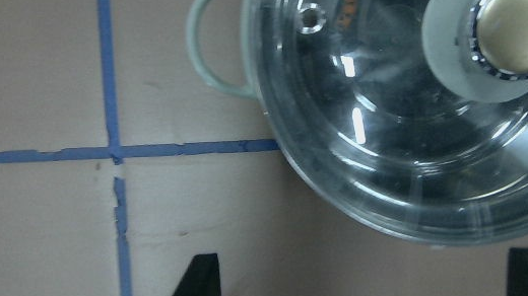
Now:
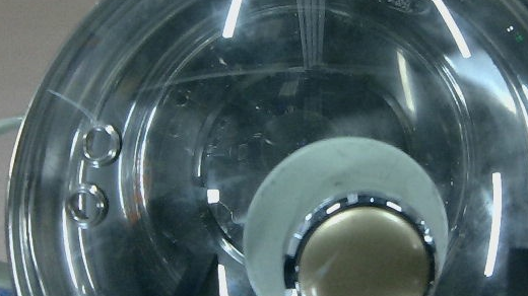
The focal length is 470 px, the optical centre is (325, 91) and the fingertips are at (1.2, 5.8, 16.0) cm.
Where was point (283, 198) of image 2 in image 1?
[452, 0]
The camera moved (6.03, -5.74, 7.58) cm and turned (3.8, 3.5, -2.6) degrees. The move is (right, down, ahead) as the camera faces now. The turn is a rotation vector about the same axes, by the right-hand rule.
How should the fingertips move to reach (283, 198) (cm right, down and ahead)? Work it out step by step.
In image 1: (452, 0)
Lens distortion: small
Corrected for the turn = (452, 0) rotated by (-3.8, -3.5, 2.6) degrees = (424, 38)
Parallax in y = 38 - 198 = -160 px
Pixels from centre = 38 - 91 = -53 px
Depth = (focal length · move down - pixels from centre · move ahead) / parallax = (470 · (-5.74) - (-53) · 7.58) / (-160) = (-2697.8 - (-401.74)) / (-160) = -2296.06 / (-160) = 14.4 cm
Right of the camera = (x - centre x) · depth / focal length = (283 - 325) · 14.4 / 470 = -1.3 cm
Down from the camera = (y - centre y) · depth / focal length = (198 - 91) · 14.4 / 470 = 3.3 cm
From the fingertips = (right, down, depth) - fingertips = (-1.3, 3.3, 14.4) - (1.2, 5.8, 16.0) = (-2.5, -2.5, -1.6) cm
If I closed now, would that point be between the fingertips? no
